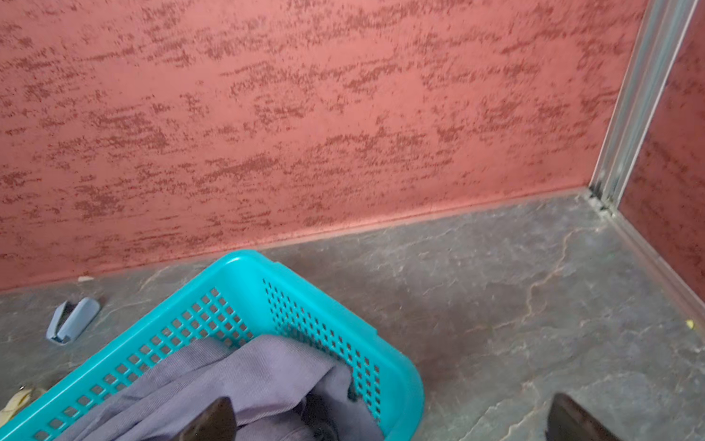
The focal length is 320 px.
depth reading for point (x=639, y=176): 0.414 meters.
more distant: point (x=496, y=30) or point (x=67, y=212): Point (x=67, y=212).
farther one between point (x=493, y=379) and point (x=116, y=95): Point (x=116, y=95).
measured depth of point (x=175, y=382): 0.283 meters.
viewer distance to point (x=659, y=294): 0.312 meters.
point (x=493, y=379) → point (x=659, y=294) length: 0.211 meters.
